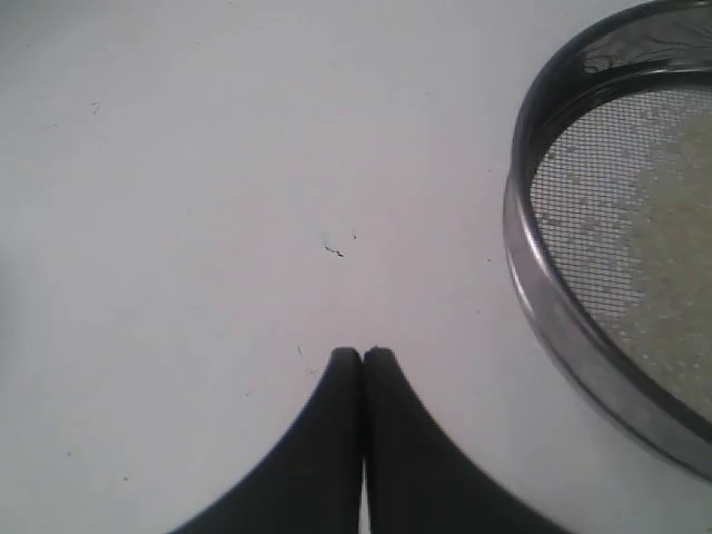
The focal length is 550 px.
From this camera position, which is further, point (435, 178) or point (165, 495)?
point (435, 178)

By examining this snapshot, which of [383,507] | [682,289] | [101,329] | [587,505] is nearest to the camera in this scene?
[383,507]

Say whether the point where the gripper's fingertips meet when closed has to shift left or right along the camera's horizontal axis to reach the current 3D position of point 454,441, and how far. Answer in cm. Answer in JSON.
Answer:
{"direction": "right", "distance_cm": 4.7}

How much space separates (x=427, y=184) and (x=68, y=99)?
322 mm

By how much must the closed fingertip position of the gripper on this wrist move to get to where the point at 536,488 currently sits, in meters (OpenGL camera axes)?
(0.082, -0.081, -0.133)

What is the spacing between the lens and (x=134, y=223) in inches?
14.90

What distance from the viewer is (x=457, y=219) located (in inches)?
13.85

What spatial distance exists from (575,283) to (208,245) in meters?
0.23

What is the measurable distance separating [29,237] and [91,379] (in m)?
0.13

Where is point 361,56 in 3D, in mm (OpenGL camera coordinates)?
(6, 159, -468)

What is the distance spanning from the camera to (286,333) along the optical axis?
0.31 meters

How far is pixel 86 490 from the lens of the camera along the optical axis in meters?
0.27

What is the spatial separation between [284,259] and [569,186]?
0.19 meters

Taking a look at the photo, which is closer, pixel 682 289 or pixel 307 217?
pixel 682 289

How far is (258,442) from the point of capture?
0.914 ft

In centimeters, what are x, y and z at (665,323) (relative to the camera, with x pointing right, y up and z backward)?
(16.2, -4.2, -28.7)

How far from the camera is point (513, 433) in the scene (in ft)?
0.88

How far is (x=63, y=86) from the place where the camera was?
48.8 centimetres

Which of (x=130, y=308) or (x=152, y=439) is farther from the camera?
(x=130, y=308)

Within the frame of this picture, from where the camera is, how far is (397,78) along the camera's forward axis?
0.45 m

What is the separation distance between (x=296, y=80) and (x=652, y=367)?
333mm

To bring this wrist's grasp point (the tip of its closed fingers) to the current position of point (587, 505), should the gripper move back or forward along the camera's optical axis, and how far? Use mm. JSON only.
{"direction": "forward", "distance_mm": 127}

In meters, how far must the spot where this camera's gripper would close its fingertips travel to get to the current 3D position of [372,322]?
0.19

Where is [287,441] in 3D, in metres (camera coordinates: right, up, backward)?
(-0.010, -0.029, -0.080)

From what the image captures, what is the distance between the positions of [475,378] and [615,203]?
0.14 metres

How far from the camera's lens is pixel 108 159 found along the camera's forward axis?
0.42 m

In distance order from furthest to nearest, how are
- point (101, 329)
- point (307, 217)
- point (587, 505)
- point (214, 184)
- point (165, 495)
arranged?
point (214, 184)
point (307, 217)
point (101, 329)
point (165, 495)
point (587, 505)
